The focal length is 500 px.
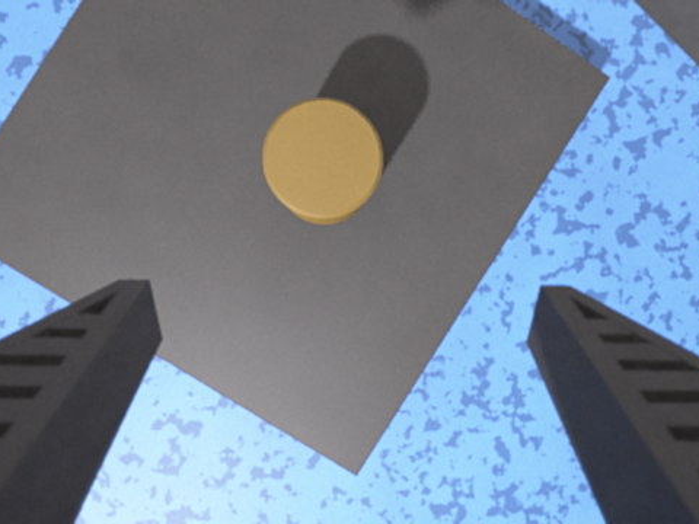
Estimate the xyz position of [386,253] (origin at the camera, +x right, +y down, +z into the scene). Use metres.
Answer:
(0.018, -0.004, 0.234)

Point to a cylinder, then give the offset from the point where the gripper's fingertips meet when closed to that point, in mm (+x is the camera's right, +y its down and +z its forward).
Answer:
(322, 159), offset (-9, -46, 91)

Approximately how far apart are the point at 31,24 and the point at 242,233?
0.152 m

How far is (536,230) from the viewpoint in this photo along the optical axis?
26.3 cm

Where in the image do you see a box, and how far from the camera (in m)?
(204, 217), 0.230 m

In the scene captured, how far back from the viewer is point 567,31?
260mm

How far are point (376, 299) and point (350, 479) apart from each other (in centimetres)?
10.3

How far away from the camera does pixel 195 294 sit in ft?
0.757

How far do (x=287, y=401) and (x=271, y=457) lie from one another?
1.89 inches

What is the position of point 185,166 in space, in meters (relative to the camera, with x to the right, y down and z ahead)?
(-0.075, -0.044, 0.229)

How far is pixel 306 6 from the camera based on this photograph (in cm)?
22.8

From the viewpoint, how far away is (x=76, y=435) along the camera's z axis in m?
0.062

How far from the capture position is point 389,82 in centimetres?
23.1

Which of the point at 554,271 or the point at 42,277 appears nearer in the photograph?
the point at 42,277

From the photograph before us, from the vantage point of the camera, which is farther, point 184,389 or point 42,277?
point 184,389

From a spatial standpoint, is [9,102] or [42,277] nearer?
[42,277]

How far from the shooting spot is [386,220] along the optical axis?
0.764ft

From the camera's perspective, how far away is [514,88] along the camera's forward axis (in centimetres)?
23.3

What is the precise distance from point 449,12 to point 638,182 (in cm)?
13.6
